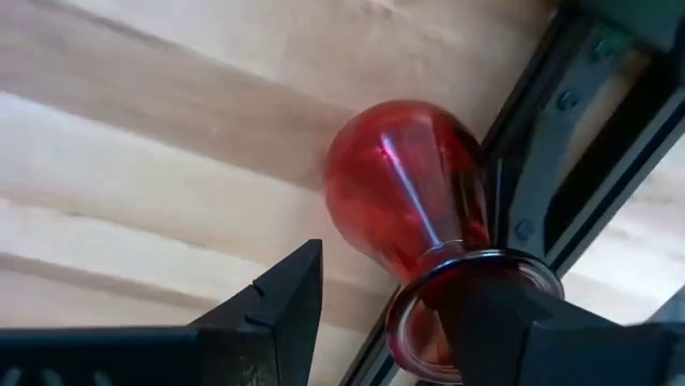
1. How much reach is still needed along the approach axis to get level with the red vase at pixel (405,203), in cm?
0.6 centimeters
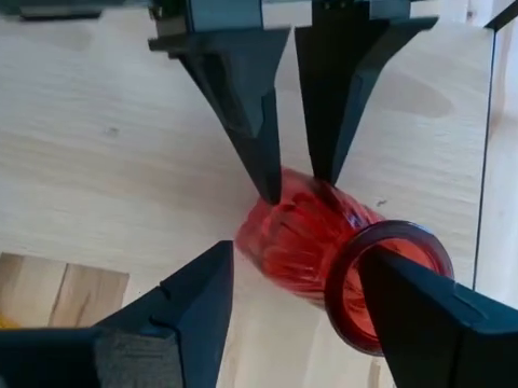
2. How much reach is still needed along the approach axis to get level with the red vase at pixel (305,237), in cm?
3.3 centimeters
